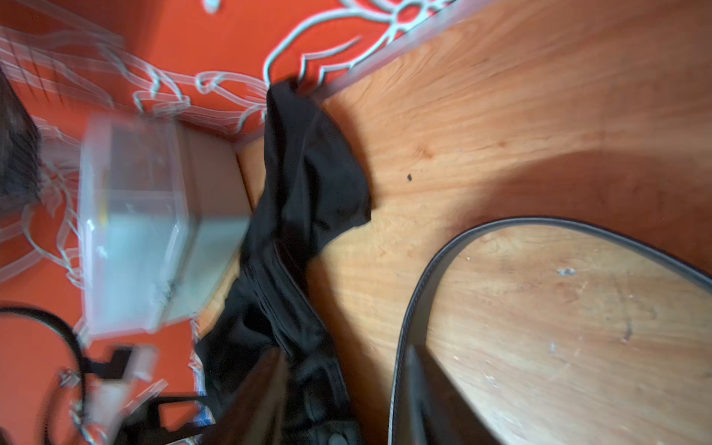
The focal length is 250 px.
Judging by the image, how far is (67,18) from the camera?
233mm

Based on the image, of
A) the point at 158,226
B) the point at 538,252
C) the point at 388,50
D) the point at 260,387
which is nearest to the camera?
the point at 260,387

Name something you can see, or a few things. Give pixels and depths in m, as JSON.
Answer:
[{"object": "belt", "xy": [521, 222], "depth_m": 0.169}]

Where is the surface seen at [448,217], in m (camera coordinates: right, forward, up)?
(0.073, 0.205, 0.004)

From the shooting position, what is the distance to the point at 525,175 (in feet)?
0.551

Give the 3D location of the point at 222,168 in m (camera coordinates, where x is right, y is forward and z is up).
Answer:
(-0.244, 0.452, 0.092)

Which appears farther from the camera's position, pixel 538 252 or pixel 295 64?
pixel 295 64

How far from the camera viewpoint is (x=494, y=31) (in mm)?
182

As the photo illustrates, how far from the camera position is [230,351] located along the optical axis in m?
0.349

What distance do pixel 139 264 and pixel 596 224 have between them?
54.0cm

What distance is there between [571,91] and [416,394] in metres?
0.178

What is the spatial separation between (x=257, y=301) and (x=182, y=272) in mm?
244

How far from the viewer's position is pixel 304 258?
1.087 ft

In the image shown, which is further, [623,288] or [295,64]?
[295,64]

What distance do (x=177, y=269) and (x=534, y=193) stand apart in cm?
51.6

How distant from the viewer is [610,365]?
140mm

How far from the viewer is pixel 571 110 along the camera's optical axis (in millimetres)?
152

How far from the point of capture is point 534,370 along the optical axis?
16.3 centimetres
